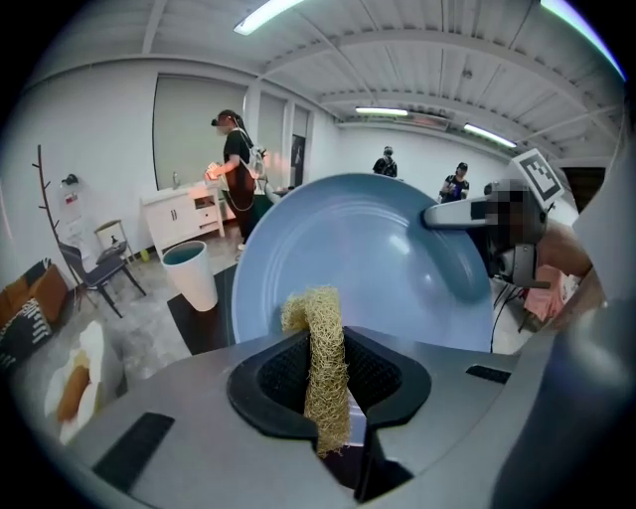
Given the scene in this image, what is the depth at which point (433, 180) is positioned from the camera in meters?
3.390

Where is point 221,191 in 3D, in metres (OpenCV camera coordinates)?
(-1.656, -1.013, 2.059)

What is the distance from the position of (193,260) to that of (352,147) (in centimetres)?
532.9

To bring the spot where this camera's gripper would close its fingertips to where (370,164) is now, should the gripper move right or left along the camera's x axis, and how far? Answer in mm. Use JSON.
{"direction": "right", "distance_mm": 1431}

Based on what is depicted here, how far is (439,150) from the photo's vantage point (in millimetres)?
2950

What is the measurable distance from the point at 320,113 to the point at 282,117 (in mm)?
1302

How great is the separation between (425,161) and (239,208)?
4.616m

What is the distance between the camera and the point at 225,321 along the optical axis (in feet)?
0.783

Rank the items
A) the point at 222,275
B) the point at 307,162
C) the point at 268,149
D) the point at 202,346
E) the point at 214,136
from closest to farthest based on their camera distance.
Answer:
the point at 202,346 → the point at 222,275 → the point at 214,136 → the point at 268,149 → the point at 307,162

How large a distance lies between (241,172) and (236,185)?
0.142 metres

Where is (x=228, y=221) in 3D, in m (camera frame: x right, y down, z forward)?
(-1.749, -0.600, 2.460)

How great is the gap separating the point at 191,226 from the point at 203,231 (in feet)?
0.620

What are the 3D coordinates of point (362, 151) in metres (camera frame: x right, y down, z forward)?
(1.198, -3.168, 4.058)

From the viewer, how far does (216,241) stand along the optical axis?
1.942 m

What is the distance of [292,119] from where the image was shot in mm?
2671

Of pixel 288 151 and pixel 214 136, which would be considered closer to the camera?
pixel 214 136

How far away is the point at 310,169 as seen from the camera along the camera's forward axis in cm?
379.9

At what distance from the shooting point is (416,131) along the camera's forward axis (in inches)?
112.61

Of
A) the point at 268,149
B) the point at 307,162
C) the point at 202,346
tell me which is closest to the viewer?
the point at 202,346

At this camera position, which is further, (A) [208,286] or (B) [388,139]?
(B) [388,139]

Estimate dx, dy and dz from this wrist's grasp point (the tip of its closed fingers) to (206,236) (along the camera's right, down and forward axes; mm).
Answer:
(-1863, -334, 1913)

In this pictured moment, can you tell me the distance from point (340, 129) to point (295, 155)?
2073mm

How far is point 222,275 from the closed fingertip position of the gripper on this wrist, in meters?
0.349

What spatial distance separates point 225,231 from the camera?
2234 millimetres

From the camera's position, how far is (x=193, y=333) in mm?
200

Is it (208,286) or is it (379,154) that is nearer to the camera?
(208,286)

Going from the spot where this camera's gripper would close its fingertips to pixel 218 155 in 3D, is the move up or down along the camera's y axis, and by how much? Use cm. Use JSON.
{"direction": "up", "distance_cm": 170.5}
